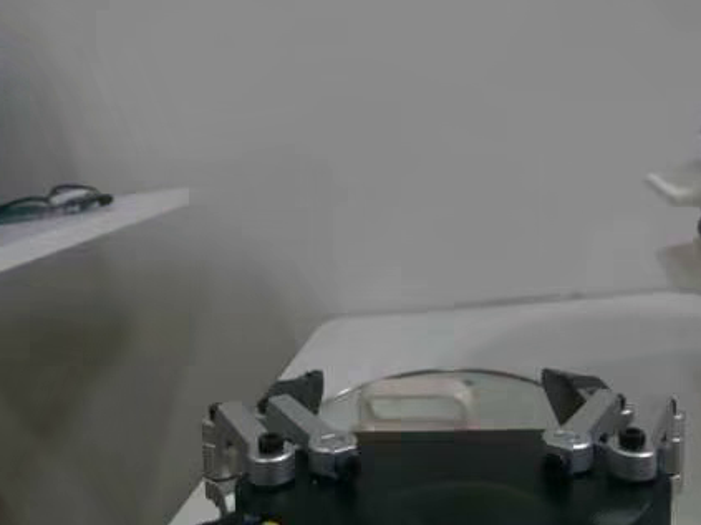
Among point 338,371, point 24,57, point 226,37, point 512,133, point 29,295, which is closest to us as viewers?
point 338,371

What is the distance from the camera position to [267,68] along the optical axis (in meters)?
0.681

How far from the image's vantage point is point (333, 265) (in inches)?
29.08

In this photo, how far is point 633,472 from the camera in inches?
5.65

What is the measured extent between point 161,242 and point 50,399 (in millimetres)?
354

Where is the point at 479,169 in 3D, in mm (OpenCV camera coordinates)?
(160, -114, 656)

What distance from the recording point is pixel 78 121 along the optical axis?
761 millimetres

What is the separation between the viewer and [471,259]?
0.691 meters

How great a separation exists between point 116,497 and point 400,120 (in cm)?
78.0

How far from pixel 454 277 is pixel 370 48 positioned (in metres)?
0.302

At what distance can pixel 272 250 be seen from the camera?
2.470ft

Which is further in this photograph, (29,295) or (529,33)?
(29,295)

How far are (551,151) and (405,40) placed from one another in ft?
0.714

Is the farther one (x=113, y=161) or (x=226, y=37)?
(x=113, y=161)

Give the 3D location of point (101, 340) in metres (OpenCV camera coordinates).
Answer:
(-0.372, 0.117, 0.863)

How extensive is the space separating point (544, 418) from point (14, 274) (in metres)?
0.793

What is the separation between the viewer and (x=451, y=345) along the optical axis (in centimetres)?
60.3

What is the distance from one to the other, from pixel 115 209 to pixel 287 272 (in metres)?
0.248

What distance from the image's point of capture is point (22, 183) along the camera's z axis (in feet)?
2.653

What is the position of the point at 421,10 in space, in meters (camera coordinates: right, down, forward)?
(0.083, -0.292, 0.618)

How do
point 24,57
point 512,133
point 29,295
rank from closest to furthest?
point 512,133
point 24,57
point 29,295

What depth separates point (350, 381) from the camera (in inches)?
22.23

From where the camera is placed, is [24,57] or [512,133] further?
[24,57]
